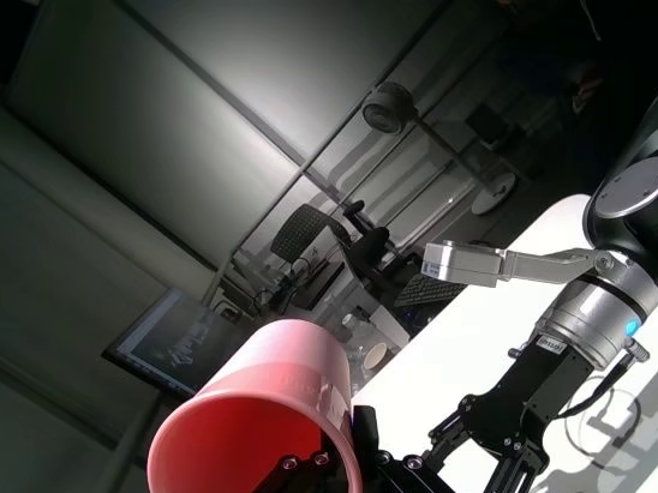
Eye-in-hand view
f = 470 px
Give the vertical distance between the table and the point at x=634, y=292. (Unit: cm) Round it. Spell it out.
eleven centimetres
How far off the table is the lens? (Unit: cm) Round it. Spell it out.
thirty-five centimetres
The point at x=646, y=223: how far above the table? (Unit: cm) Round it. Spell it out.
thirteen centimetres
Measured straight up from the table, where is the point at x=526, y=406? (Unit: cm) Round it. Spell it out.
twelve centimetres
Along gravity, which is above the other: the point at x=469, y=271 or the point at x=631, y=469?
the point at x=469, y=271
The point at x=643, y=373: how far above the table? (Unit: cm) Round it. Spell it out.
zero centimetres
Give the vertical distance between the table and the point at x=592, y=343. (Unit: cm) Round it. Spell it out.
eleven centimetres
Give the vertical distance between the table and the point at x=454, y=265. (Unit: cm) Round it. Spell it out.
twenty-three centimetres
